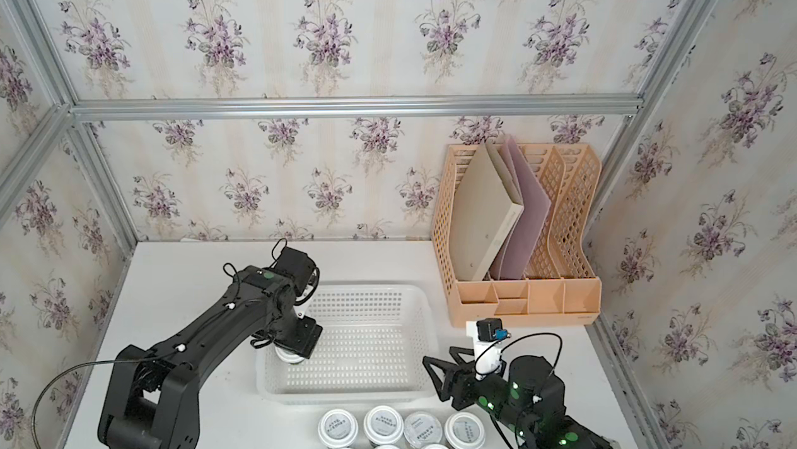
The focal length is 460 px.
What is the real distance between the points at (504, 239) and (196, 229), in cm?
78.2
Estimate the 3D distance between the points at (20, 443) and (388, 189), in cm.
93.9
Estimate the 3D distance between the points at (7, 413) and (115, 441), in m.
0.459
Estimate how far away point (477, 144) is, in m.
1.065
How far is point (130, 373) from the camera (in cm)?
49.1
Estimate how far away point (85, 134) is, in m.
0.991
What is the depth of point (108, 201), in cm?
112.6
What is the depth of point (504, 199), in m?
0.887
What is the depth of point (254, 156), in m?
1.093
